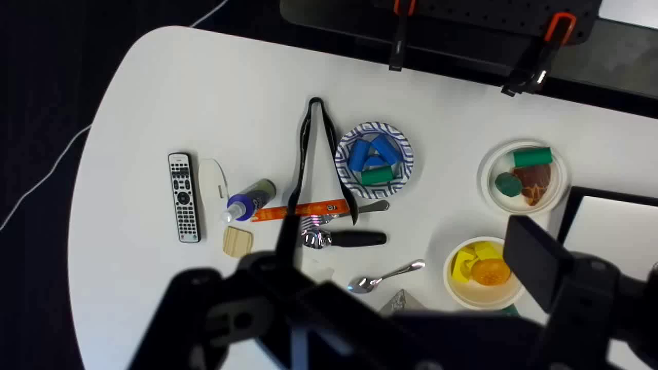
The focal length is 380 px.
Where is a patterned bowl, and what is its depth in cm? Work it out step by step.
Pixel: (373, 191)
Endpoints: (351, 130), (397, 191)
Size in pixels = √((397 - 351)² + (191 - 130)²) = 76 px
True size ≈ 14.9 cm
Distance from the camera = focal length · true size / size in pixels = 380 · 14.9 / 76 = 74.5 cm
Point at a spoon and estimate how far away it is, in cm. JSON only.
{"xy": [362, 284], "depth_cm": 81.8}
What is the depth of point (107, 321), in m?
0.978
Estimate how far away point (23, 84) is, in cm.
183.9
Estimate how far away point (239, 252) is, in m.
0.865
